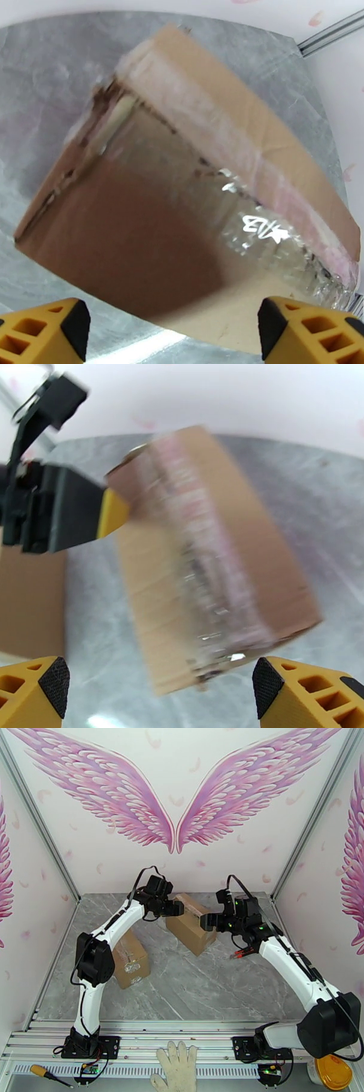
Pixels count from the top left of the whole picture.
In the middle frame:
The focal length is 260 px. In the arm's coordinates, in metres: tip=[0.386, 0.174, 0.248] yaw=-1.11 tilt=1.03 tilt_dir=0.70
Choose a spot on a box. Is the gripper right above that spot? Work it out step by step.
Box: at (212, 565)
Spot straight below the gripper: (204, 671)
Offset right in the picture ~ 0.011 m
Offset up in the picture ~ 0.070 m
Picture right, in the arm's axes = (cos(yaw), sin(yaw)) = (cos(-1.11), sin(-1.11)) = (0.445, -0.896)
Picture up, in the arm's axes = (-sin(yaw), cos(yaw)) = (0.896, 0.445)
Move = offset right * picture right + offset up * picture up = 0.011 * (0.445, -0.896) + 0.070 * (0.896, 0.445) = (0.068, 0.021) m
Target = tip + move = (0.386, 0.174) + (0.068, 0.021) = (0.454, 0.195) m
Distance to move = sqrt(0.068**2 + 0.021**2) = 0.071 m
Lined up (within 0.02 m)? 0.071 >= 0.02, so no
